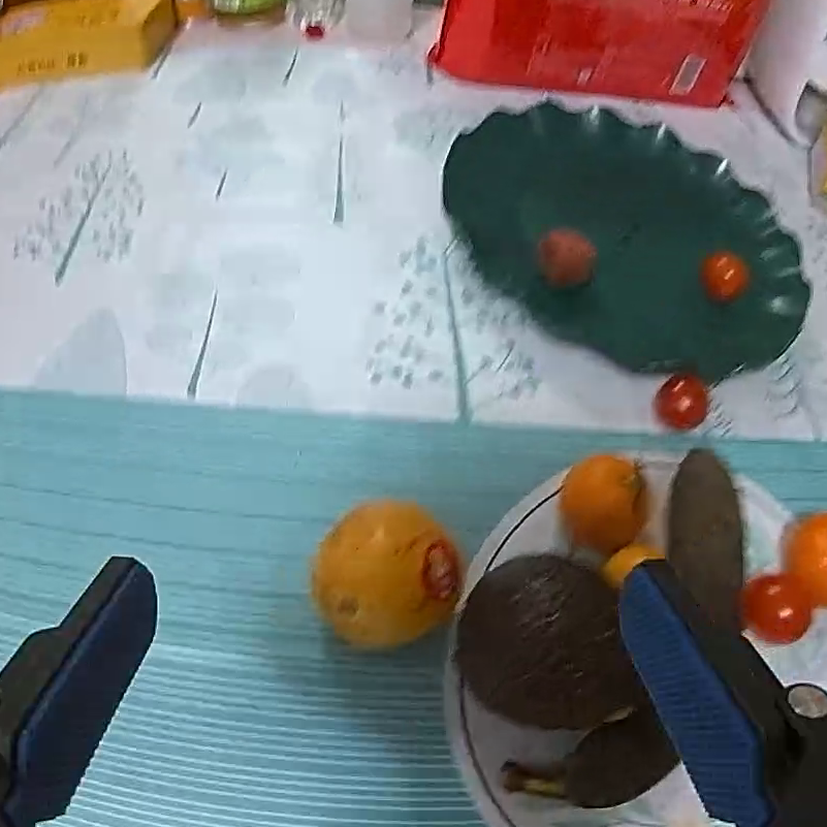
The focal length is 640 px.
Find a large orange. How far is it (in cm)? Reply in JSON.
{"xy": [384, 572], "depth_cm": 19.6}
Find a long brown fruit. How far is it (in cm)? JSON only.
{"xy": [702, 520], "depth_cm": 20.5}
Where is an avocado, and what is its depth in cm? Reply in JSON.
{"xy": [538, 639], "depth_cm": 18.1}
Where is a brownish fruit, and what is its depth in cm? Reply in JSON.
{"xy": [564, 258], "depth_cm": 31.9}
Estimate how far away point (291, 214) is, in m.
0.366
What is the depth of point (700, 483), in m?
0.213
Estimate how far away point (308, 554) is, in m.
0.250
